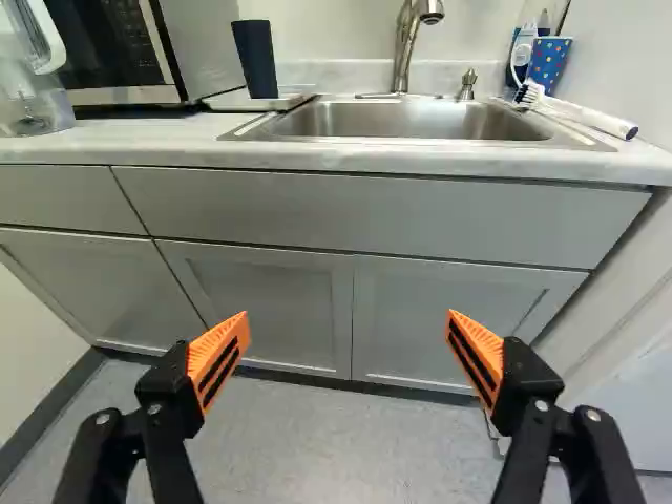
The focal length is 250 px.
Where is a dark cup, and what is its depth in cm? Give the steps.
Position in the image: (253, 37)
Opposite edges: (241, 61), (273, 57)
Size in pixels = √((273 - 241)² + (61 - 57)²) = 32 px
Actual size ≈ 7.8 cm
Depth = focal length · actual size / size in pixels = 250 · 7.8 / 32 = 60.9 cm
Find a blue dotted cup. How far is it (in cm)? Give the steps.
Position in the image: (549, 49)
Opposite edges: (531, 56), (564, 67)
Size in pixels = √((564 - 531)² + (67 - 56)²) = 35 px
Actual size ≈ 9.0 cm
Depth = focal length · actual size / size in pixels = 250 · 9.0 / 35 = 64.3 cm
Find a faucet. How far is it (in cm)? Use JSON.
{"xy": [404, 44], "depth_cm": 72.8}
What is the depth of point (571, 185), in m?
0.368
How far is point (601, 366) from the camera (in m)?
0.461
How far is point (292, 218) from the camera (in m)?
0.474
